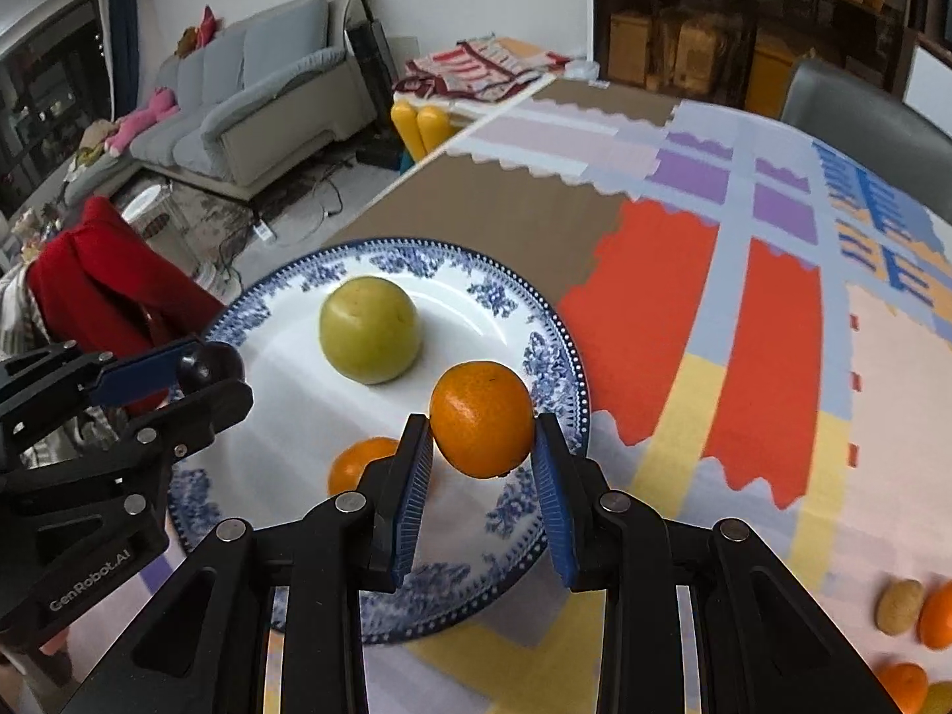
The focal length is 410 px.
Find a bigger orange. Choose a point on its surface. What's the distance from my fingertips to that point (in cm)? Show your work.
Where the fingertips would meet: pixel (484, 429), depth: about 12.9 cm
Bigger orange: pixel (482, 418), depth: about 10.3 cm
Forward = object depth - fingertip depth = 10.3 - 12.9 = -2.6 cm
Right of the fingertips: about -0.1 cm
Down from the fingertips: about -1.0 cm
Total distance = sqrt(forward^2 + right^2 + down^2) = sqrt((-2.6)^2 + (-0.1)^2 + (-1.0)^2) = 2.8 cm
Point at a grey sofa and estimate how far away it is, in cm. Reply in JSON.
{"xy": [264, 80], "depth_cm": 126.5}
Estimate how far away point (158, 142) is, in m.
1.78
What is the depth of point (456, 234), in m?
0.26
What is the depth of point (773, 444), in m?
0.15
